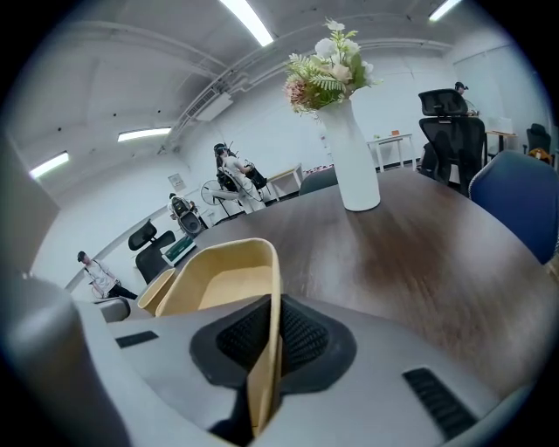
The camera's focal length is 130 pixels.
lens-to-surface at (291, 271) distance = 21.8 cm.
farther from viewpoint the surface at (210, 270) vs the surface at (332, 119) = The surface at (332, 119).
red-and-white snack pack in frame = False.
